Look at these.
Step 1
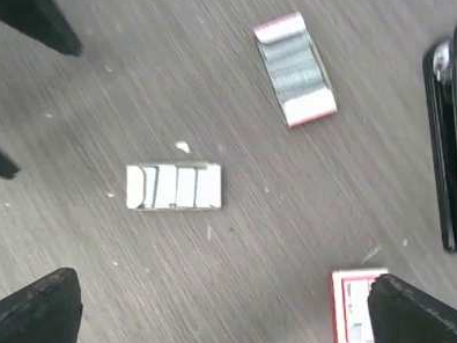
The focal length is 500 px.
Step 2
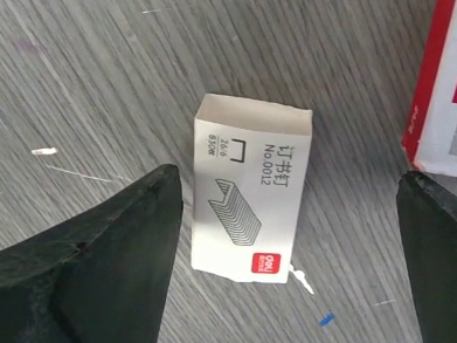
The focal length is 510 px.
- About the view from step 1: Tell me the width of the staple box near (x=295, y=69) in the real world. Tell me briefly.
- About 3.9 cm, judging by the image.
